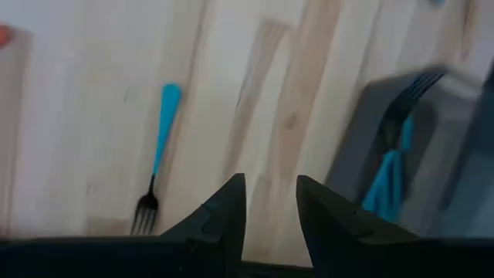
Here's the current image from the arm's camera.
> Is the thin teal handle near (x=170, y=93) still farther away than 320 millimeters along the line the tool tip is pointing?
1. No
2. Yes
1
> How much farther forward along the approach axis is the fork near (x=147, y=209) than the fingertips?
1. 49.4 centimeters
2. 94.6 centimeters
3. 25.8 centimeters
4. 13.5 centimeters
4
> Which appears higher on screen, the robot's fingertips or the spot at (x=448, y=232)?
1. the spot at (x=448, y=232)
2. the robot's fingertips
2
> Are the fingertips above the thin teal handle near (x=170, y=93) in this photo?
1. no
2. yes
1
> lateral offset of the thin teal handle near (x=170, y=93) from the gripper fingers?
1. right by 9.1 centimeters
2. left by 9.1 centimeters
2
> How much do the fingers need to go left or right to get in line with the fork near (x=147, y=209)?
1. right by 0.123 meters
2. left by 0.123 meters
2
